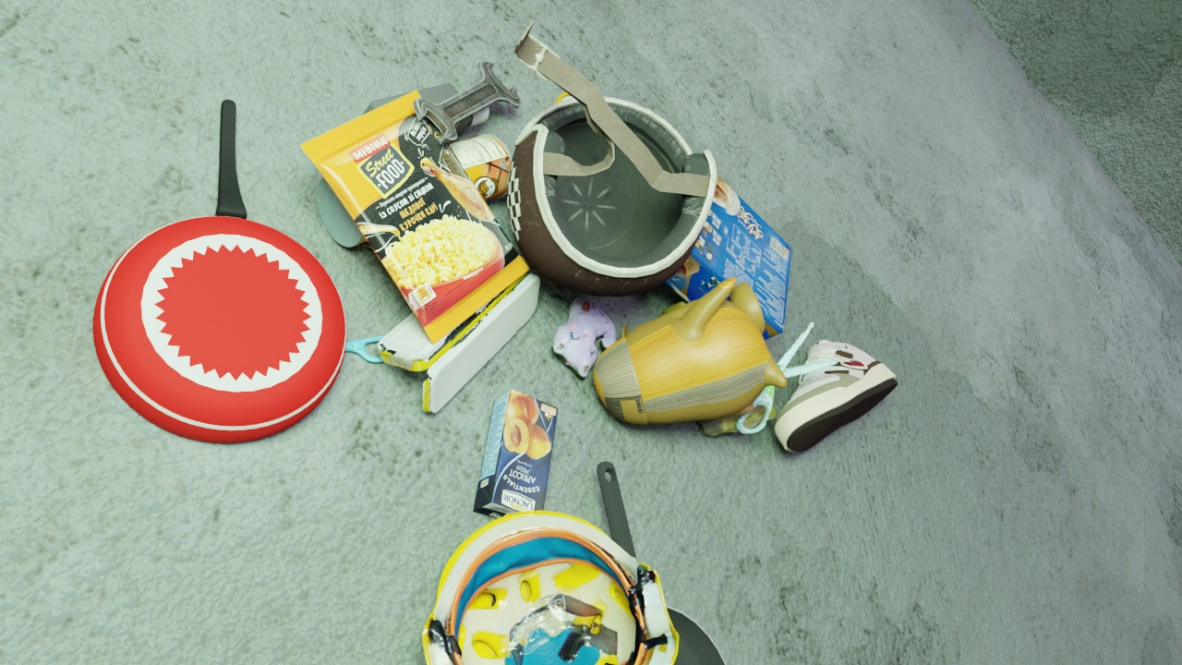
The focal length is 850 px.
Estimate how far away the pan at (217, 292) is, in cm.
77.7
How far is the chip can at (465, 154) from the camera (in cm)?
92.2
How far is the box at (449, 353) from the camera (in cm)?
90.2
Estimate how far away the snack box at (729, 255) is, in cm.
109.8
